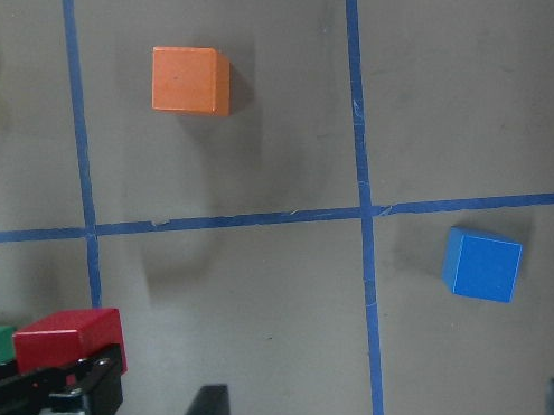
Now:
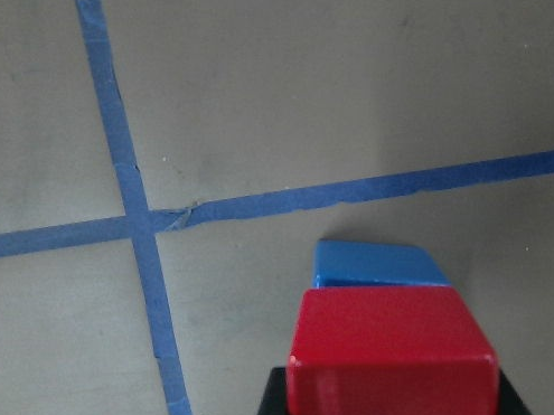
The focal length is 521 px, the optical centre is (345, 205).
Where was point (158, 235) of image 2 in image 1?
[374, 217]
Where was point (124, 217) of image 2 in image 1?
[359, 207]
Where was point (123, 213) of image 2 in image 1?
[359, 205]
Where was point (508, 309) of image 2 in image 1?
[544, 271]
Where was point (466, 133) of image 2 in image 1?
[528, 180]
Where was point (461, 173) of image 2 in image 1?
[524, 199]
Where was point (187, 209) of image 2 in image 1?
[390, 206]
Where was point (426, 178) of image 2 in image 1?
[507, 200]
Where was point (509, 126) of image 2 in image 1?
[550, 178]
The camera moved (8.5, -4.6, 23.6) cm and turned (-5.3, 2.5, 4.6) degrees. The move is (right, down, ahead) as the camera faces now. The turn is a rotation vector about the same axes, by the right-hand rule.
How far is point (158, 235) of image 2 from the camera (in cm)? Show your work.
Match in image 1: (374, 217)
Lens distortion: small
Without the rotation = (374, 217) rotated by (5.3, -2.5, -4.6) degrees = (350, 167)
Disparity in x = 350 - 158 = 192 px
Pixels from centre = 350 - 345 = 5 px
Depth = (focal length * move right - pixels from centre * move ahead) / disparity = (521 * 8.5 - 5 * 23.6) / 192 = (4428.5 - 118) / 192 = 4310.5 / 192 = 22.5 cm
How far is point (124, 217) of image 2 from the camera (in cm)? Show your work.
Match in image 1: (359, 207)
Lens distortion: small
Without the rotation = (359, 207) rotated by (5.3, -2.5, -4.6) degrees = (334, 159)
Disparity in x = 334 - 124 = 210 px
Pixels from centre = 334 - 345 = -11 px
Depth = (focal length * move right - pixels from centre * move ahead) / disparity = (521 * 8.5 - (-11) * 23.6) / 210 = (4428.5 - (-259.6)) / 210 = 4688.1 / 210 = 22.3 cm
